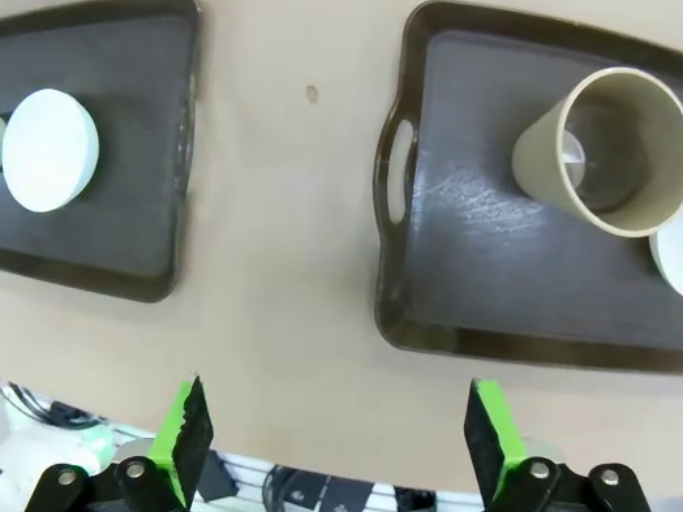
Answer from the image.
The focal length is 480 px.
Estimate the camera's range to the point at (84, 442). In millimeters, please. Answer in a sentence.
In this image, the depth of the point at (84, 442) is roughly 558 mm.
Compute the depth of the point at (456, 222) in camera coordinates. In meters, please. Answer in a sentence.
The range from the camera to the point at (456, 222) is 0.379 m.
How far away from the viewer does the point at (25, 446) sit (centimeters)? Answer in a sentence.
The camera sees the point at (25, 446) at a depth of 51.4 cm.
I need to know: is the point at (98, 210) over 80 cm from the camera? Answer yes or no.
no
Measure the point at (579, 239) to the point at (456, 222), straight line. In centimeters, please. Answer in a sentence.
Going straight from the point at (579, 239) to the point at (456, 222) covers 10.3 cm.
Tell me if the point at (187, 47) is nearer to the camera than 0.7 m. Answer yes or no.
yes
